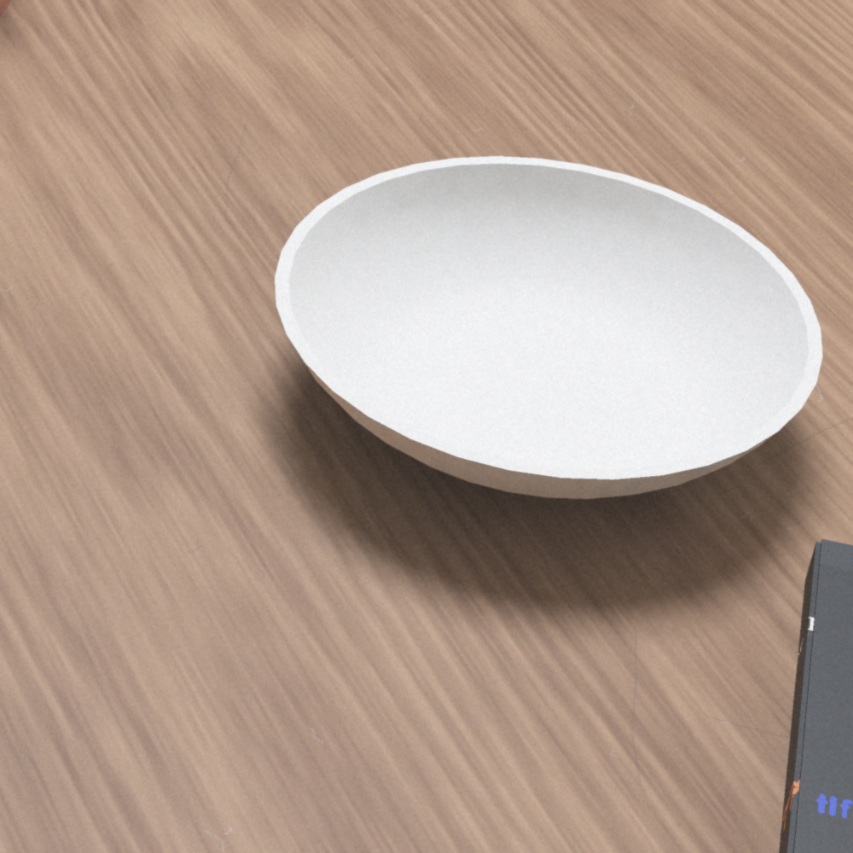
<question>How far into the scene is the bowl located at 547,325, counting from the camera, in centimetres? A rough figure will do. Spell it out.</question>
<answer>Fifty-four centimetres</answer>
<question>Please determine how far apart the spot at pixel 359,784 and the bowl located at 547,325 are. I need it in centimetres. A rough figure will do. Spell it out.</question>
<answer>Fifteen centimetres</answer>
<question>What's the distance from my viewpoint to the spot at pixel 283,178, in centimetres? A rough figure will do. Spell it out.</question>
<answer>Fifty-eight centimetres</answer>
<question>checking depth order, the spot at pixel 359,784 or the spot at pixel 478,247 nearer the camera?</question>
<answer>The spot at pixel 359,784</answer>
<question>Which lies at a shorter distance from the camera: the spot at pixel 23,146 or the spot at pixel 648,722?</question>
<answer>The spot at pixel 648,722</answer>
<question>What distance is the spot at pixel 497,233 from the camera at, in centimetres? A rough figure will do. Spell it out.</question>
<answer>Fifty-five centimetres</answer>
<question>Give me the range from the camera to the spot at pixel 565,89. I need it in centimetres. A rough figure will do. Spell it out.</question>
<answer>Sixty-three centimetres</answer>
